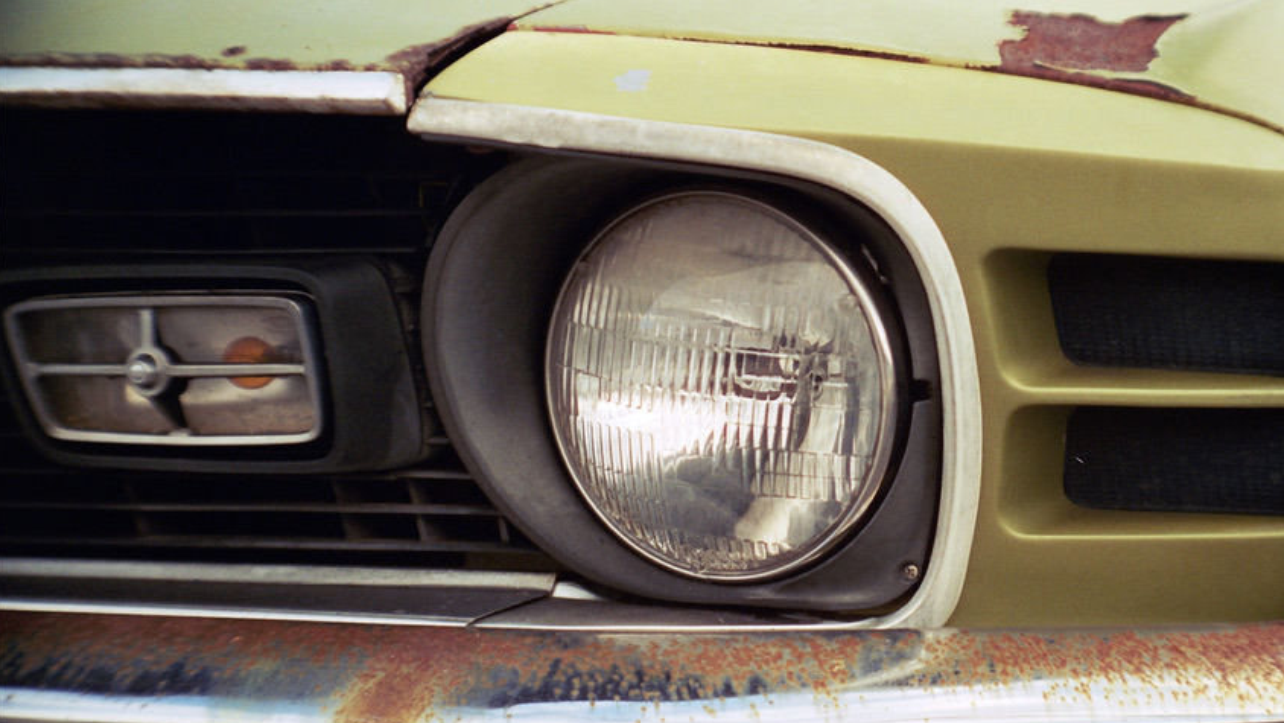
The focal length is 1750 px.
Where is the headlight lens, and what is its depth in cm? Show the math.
Pixel: (721, 387)
Opposite edges: (651, 201), (787, 568)
Size in pixels = √((787 - 651)² + (568 - 201)²) = 391 px
Real size ≈ 17.5 cm
Distance = focal length · real size / size in pixels = 1750 · 17.5 / 391 = 78.3 cm
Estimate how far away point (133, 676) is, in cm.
77.7
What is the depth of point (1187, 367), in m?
0.770
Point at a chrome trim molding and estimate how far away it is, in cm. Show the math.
Pixel: (810, 171)
Opposite edges: (423, 98), (978, 439)
Size in pixels = √((978 - 423)² + (439 - 98)²) = 651 px
Real size ≈ 27.7 cm
Distance = focal length · real size / size in pixels = 1750 · 27.7 / 651 = 74.5 cm
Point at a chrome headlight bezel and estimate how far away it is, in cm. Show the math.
Pixel: (511, 390)
Opposite edges: (432, 261), (933, 513)
Size in pixels = √((933 - 432)² + (513 - 261)²) = 561 px
Real size ≈ 25.9 cm
Distance = focal length · real size / size in pixels = 1750 · 25.9 / 561 = 80.8 cm
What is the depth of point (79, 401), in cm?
86.0
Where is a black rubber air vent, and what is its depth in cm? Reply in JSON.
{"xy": [1205, 460], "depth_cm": 78.8}
